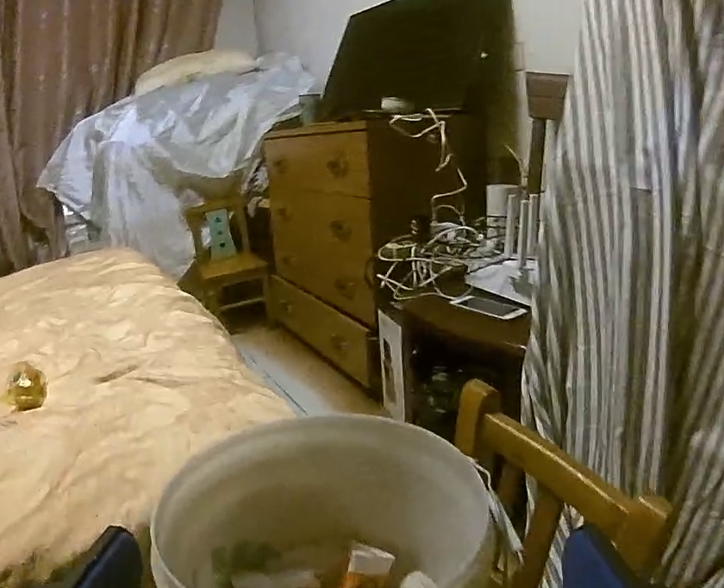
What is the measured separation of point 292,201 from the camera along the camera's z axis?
186.8 centimetres

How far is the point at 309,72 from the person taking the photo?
2.354m

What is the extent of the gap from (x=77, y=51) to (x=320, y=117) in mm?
1555

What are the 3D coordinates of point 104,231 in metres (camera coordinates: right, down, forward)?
(-1.103, -0.302, 2.088)

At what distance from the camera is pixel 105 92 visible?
2479 mm

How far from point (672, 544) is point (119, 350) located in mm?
862

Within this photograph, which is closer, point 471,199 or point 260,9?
point 471,199

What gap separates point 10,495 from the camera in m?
0.410

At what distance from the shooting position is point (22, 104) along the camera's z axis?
2.224m

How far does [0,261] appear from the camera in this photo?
229.7 centimetres

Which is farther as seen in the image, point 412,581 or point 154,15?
point 154,15

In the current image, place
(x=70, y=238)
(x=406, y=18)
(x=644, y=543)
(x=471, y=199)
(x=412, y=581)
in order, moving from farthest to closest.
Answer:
1. (x=70, y=238)
2. (x=406, y=18)
3. (x=471, y=199)
4. (x=412, y=581)
5. (x=644, y=543)

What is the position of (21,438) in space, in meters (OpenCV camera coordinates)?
(-0.404, 0.156, 0.514)

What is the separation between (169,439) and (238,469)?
10.8cm

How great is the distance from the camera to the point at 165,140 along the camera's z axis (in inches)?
82.43

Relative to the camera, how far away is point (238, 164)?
219.3 cm

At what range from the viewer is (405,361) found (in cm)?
126.3

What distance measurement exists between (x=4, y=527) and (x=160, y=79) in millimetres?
2526

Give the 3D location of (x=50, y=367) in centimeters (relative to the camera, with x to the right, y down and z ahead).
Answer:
(-48.1, 9.8, 70.8)

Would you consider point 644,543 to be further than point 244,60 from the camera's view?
No

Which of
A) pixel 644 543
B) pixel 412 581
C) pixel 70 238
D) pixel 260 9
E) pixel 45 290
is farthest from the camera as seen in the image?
pixel 260 9

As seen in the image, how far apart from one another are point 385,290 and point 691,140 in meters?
0.940

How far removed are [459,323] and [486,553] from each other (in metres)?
0.761
